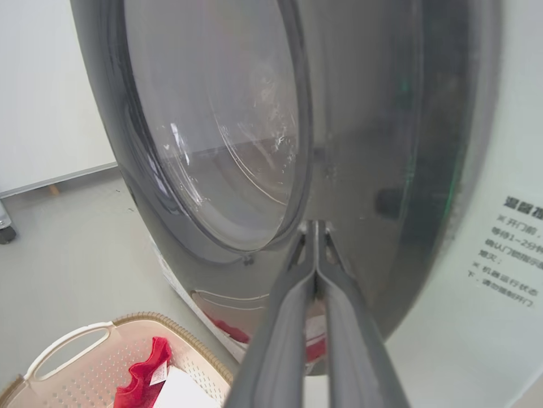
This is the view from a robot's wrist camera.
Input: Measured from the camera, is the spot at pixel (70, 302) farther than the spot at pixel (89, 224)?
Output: No.
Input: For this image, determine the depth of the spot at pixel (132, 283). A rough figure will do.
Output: Approx. 67 centimetres.
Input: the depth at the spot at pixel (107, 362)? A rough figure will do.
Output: Approx. 43 centimetres.
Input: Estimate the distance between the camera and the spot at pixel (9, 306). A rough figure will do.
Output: Approx. 61 centimetres.
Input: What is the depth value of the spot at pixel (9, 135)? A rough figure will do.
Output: Approx. 80 centimetres.
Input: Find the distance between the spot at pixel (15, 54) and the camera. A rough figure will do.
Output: Approx. 75 centimetres.
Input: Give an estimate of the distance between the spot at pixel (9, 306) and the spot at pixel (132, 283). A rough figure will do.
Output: Approx. 24 centimetres.
